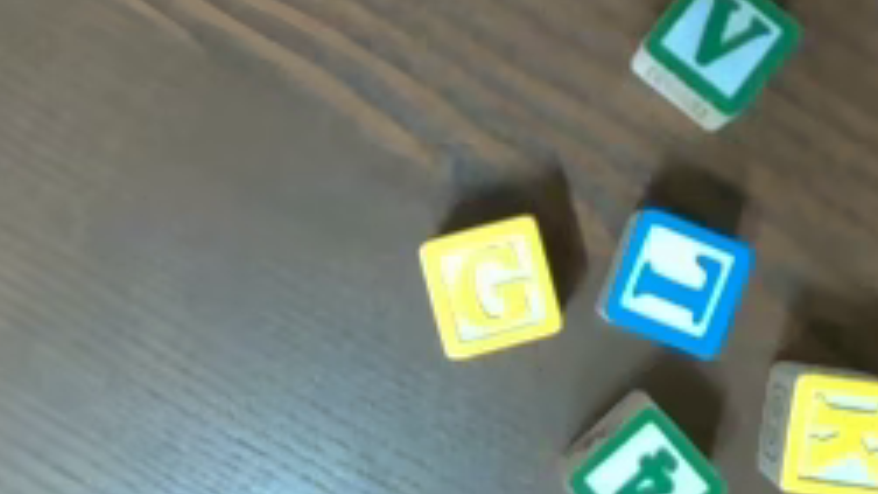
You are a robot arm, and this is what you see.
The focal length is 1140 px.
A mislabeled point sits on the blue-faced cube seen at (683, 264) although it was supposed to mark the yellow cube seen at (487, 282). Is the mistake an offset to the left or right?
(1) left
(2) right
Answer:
(2)
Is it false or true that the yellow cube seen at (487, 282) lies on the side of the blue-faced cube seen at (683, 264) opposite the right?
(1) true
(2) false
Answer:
(1)
